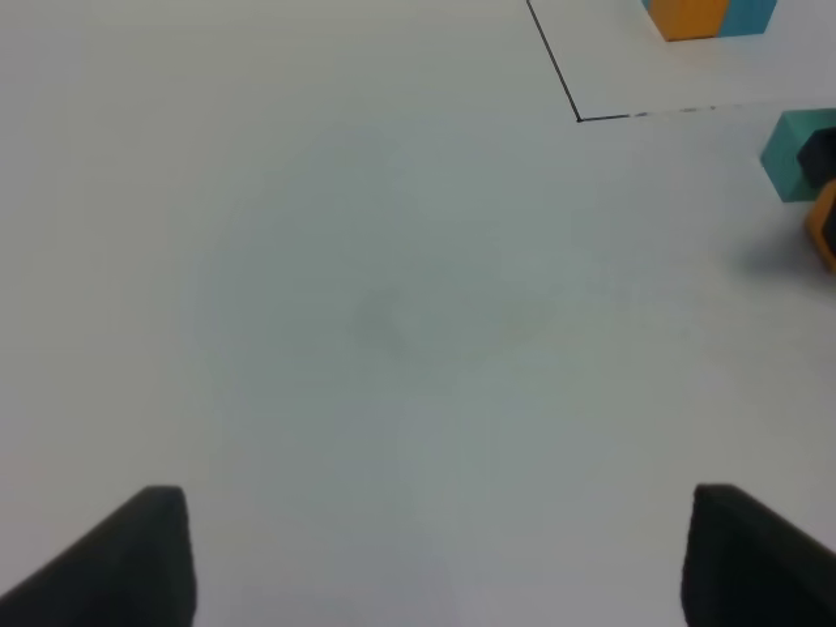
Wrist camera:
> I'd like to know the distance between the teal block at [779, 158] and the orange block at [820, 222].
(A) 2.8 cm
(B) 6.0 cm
(B) 6.0 cm
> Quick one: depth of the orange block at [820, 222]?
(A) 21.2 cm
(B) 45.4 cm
(B) 45.4 cm
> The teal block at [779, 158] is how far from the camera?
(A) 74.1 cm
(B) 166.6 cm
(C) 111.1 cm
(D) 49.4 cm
(D) 49.4 cm
